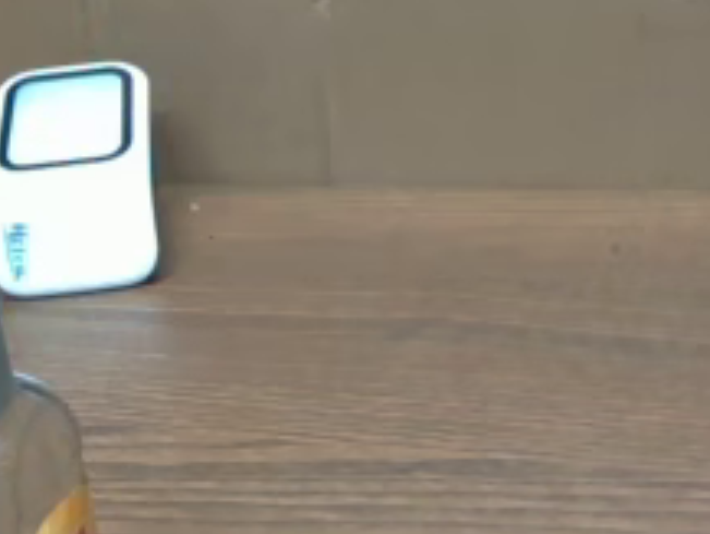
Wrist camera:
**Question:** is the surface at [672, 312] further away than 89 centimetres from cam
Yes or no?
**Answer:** no

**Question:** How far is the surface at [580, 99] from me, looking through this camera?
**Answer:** roughly 60.3 centimetres

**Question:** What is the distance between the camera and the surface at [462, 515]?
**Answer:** roughly 38.4 centimetres

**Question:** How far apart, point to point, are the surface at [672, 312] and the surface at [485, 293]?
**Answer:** roughly 8.5 centimetres

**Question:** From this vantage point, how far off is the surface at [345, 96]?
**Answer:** roughly 63.1 centimetres

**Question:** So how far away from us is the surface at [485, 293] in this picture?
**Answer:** roughly 52.3 centimetres

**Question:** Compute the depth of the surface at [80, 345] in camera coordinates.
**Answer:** roughly 50.1 centimetres

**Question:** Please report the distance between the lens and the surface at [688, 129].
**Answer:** roughly 59.9 centimetres

